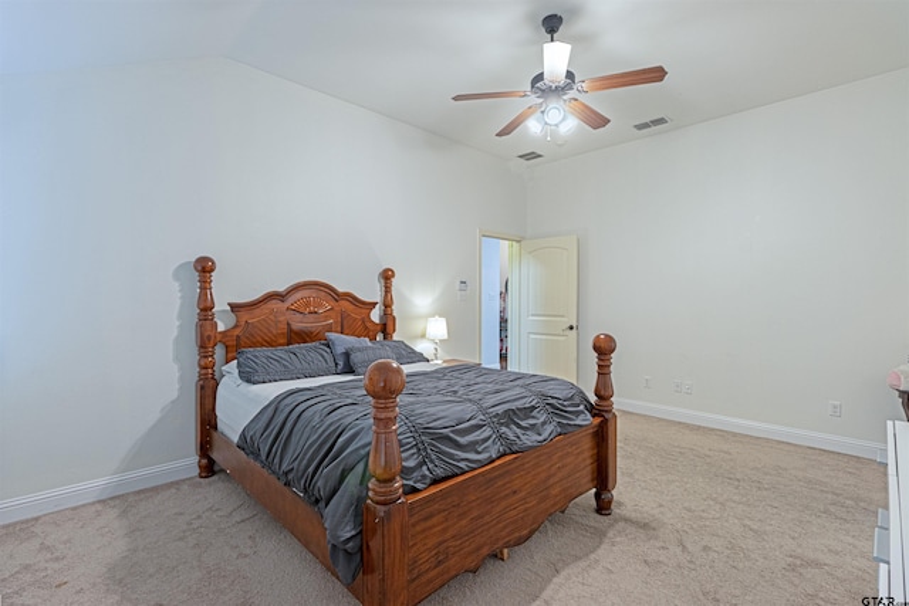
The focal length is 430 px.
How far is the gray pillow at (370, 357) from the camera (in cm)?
319.7
